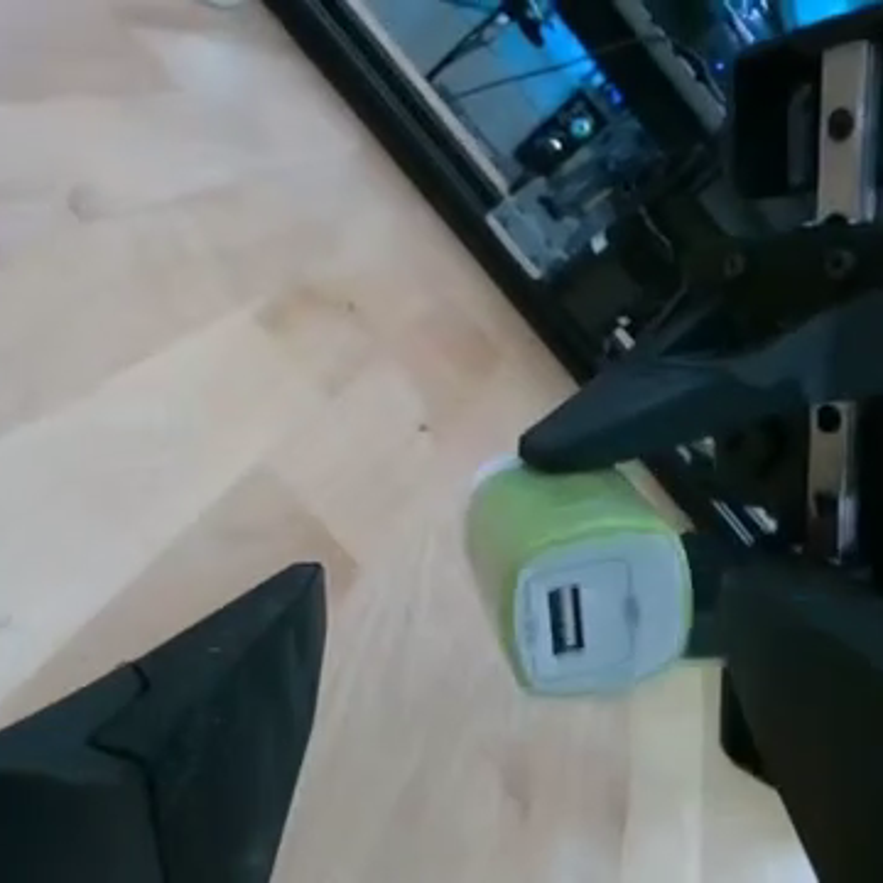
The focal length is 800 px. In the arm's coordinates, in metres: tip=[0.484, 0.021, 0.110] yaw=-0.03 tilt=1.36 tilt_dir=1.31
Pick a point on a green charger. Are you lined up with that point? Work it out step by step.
Green charger: at (575, 570)
Spot straight below the gripper: (518, 588)
Gap right in the picture ≈ 0.006 m
Gap up in the picture ≈ 0.004 m
Picture right, in the arm's axes = (cos(yaw), sin(yaw)) = (cos(-0.03), sin(-0.03)) = (1.000, -0.030)
Picture up, in the arm's axes = (-sin(yaw), cos(yaw)) = (0.030, 1.000)
Move = gap right × picture right + gap up × picture up = 0.006 × (1.000, -0.030) + 0.004 × (0.030, 1.000) = (0.006, 0.004) m
Target = tip + move = (0.484, 0.021) + (0.006, 0.004) = (0.490, 0.025) m
Length of the move = √(0.006² + 0.004²) = 0.007 m
Lined up (within 0.02 m)? 0.007 < 0.02, so yes
